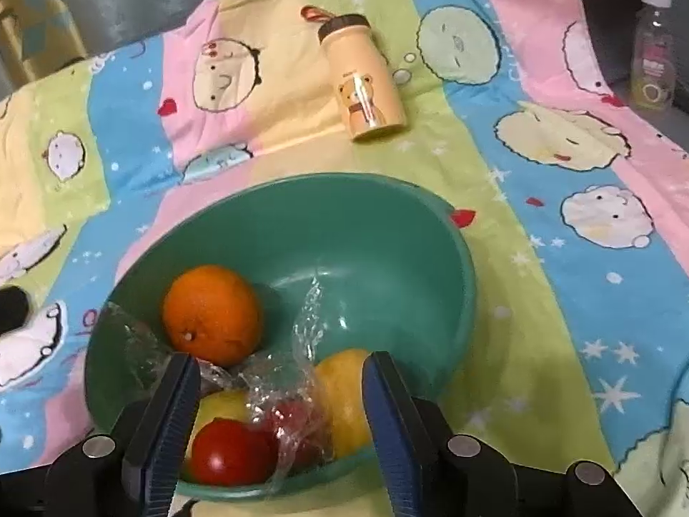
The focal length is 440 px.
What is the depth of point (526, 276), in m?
0.270
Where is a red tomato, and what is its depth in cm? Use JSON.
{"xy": [233, 452], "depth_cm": 15.9}
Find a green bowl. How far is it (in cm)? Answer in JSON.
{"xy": [392, 261], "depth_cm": 27.3}
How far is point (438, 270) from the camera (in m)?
0.229
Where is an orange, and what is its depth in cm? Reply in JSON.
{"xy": [213, 316], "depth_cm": 25.9}
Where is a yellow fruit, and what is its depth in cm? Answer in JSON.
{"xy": [340, 374], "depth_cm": 19.4}
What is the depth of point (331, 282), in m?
0.303
